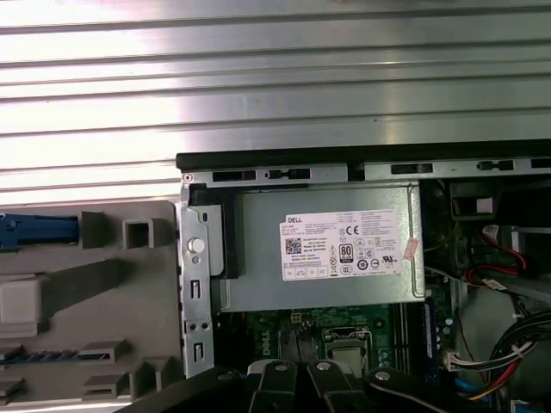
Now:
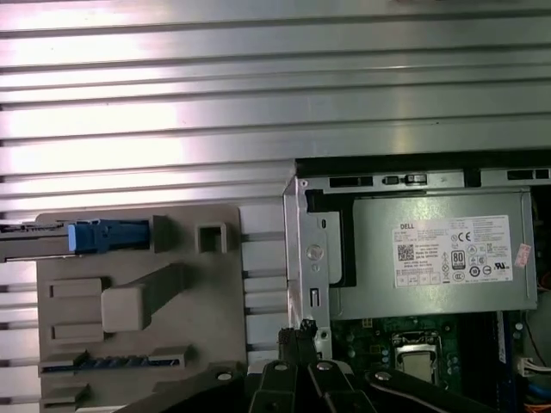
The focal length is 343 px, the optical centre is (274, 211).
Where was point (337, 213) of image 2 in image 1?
[218, 207]
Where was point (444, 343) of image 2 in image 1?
[375, 339]
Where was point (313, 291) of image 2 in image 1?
[194, 283]
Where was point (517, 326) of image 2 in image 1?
[447, 321]
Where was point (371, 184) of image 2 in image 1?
[254, 178]
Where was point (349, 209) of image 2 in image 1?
[231, 203]
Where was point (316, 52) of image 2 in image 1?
[252, 50]
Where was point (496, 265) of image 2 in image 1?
[384, 258]
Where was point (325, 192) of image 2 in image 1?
[208, 186]
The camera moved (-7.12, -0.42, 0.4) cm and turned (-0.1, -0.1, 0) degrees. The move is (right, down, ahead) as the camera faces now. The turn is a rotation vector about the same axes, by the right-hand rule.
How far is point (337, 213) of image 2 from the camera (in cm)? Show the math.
Same point in image 1: (218, 207)
Lens distortion: small
Without the rotation = (218, 207) rotated by (0.1, 0.1, 0) degrees = (219, 206)
Disparity in x = 219 - 337 = -118 px
Pixels from centre = 219 - 274 = -55 px
Depth = (focal length * move right - pixels from centre * move ahead) / disparity = (343 * (-7.12) - (-55) * 0.4) / (-118) = (-2442.16 - (-22)) / (-118) = -2420.16 / (-118) = 20.5 cm
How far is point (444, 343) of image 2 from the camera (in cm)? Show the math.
Same point in image 1: (375, 339)
Lens distortion: small
Without the rotation = (375, 339) rotated by (0.1, 0.1, 0) degrees = (376, 338)
Disparity in x = 376 - 444 = -68 px
Pixels from centre = 376 - 274 = 102 px
Depth = (focal length * move right - pixels from centre * move ahead) / disparity = (343 * (-7.12) - 102 * 0.4) / (-68) = (-2442.16 - 40.8) / (-68) = -2482.96 / (-68) = 36.5 cm
